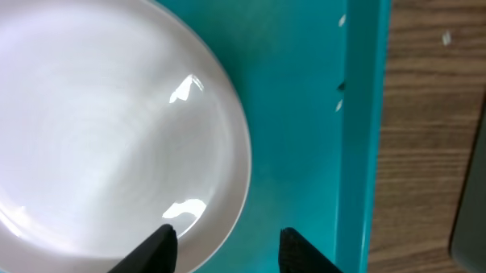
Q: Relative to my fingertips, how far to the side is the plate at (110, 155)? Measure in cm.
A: Left: 7 centimeters.
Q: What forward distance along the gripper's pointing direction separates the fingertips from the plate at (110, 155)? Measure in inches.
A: Roughly 3 inches.
